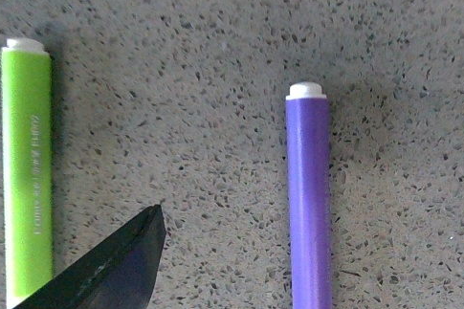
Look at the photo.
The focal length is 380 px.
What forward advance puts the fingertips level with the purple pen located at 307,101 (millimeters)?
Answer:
Roughly 47 mm
